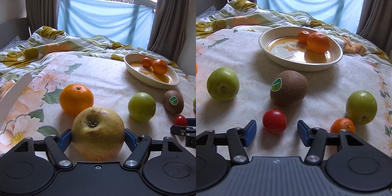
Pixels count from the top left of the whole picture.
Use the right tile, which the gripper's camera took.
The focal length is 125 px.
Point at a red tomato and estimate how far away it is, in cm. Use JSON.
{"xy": [274, 121], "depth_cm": 12.9}
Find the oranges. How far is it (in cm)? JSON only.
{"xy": [318, 42], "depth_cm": 25.3}
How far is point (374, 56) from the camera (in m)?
0.66
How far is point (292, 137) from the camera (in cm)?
15.4
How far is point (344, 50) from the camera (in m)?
0.67
